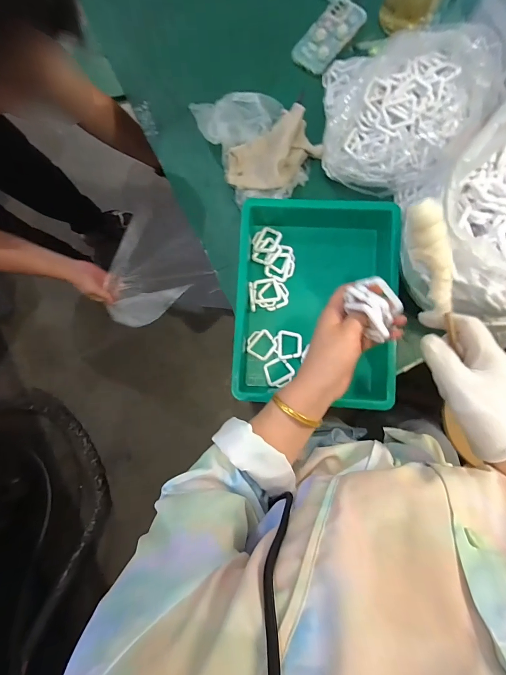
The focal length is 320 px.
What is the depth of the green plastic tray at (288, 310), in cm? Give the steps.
Opposite edges: (337, 200), (337, 407)
Physical size ≈ 36.8 cm
Size in pixels = 407 - 200 = 207 px
Depth = focal length × physical size / size in pixels = 320 × 36.8 / 207 = 56.9 cm
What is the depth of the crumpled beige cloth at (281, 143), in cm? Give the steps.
Opposite edges: (226, 179), (305, 123)
Physical size ≈ 17.9 cm
Size in pixels = √((305 - 226)² + (179 - 123)²) = 97 px
Depth = focal length × physical size / size in pixels = 320 × 17.9 / 97 = 59.1 cm
